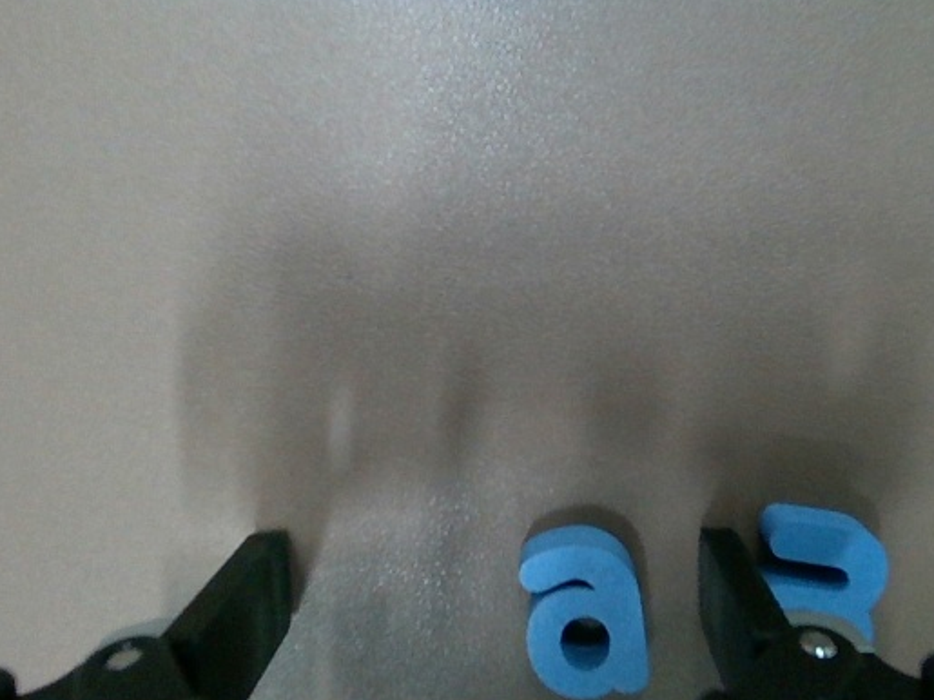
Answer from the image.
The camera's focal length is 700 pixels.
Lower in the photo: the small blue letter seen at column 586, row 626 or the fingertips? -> the small blue letter seen at column 586, row 626
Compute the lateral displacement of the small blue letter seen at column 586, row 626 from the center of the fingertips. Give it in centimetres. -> right 2.0
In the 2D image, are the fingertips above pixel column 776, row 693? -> yes
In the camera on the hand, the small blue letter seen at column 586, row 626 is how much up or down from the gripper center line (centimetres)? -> down 0.8
